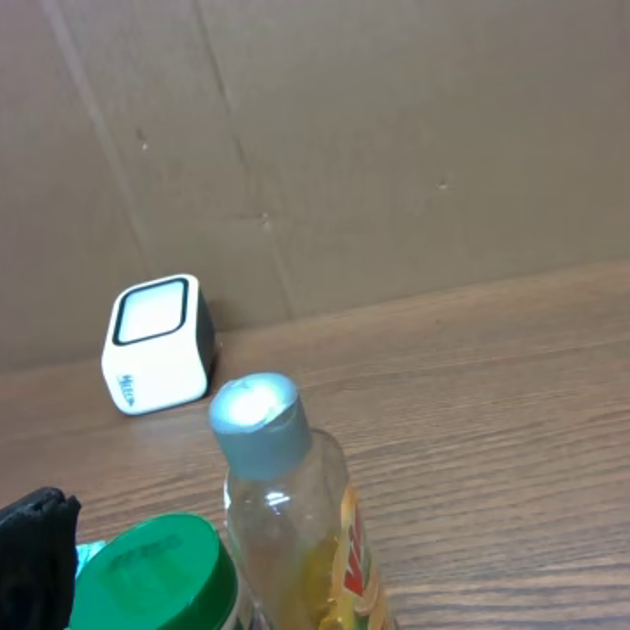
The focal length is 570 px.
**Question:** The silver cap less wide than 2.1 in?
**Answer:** Yes.

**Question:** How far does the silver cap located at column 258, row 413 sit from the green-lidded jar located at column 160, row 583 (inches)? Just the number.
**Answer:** 4.2

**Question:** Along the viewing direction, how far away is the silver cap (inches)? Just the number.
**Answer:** 7.2

